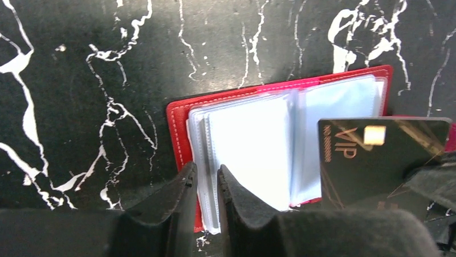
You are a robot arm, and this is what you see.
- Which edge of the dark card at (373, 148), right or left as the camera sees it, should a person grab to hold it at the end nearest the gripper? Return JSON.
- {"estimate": "left"}
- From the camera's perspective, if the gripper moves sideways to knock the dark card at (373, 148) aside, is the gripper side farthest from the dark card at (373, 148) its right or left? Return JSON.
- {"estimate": "left"}
